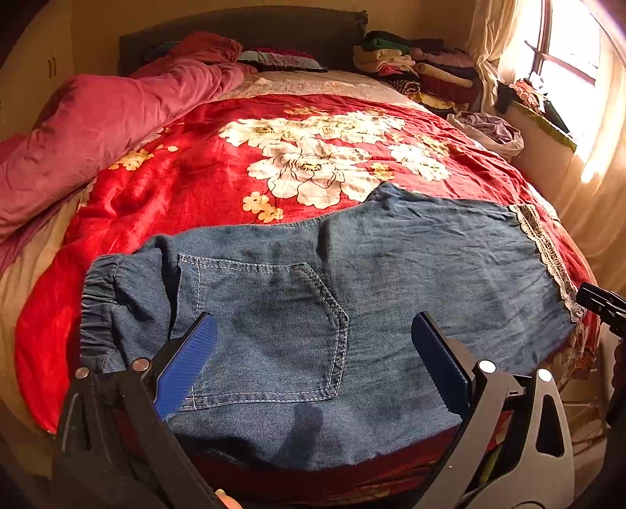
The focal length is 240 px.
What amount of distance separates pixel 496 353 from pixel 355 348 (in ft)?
0.423

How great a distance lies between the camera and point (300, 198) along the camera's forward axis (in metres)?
0.248

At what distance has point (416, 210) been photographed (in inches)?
9.55

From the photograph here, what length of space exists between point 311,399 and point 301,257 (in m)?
0.102

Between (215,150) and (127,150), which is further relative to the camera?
(127,150)

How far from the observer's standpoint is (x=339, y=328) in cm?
15.4

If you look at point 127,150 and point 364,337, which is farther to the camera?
point 127,150

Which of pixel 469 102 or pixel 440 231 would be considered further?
pixel 469 102

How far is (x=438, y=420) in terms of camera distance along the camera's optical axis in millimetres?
113

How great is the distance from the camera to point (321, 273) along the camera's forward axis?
6.93 inches

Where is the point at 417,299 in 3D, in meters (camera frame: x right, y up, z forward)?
(0.082, -0.039, 0.173)

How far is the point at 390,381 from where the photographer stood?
0.136 m

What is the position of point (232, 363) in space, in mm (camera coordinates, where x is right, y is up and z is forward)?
(-48, -68, 126)

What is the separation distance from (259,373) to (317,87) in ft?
3.229

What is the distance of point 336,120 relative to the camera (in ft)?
1.419

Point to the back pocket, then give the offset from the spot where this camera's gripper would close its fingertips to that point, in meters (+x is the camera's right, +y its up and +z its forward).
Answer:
(266, 329), offset (-0.029, -0.016, 0.016)

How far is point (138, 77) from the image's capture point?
770 millimetres

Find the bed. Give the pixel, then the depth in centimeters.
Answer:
(176,188), 25.1 centimeters

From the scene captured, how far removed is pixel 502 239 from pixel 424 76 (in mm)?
1699
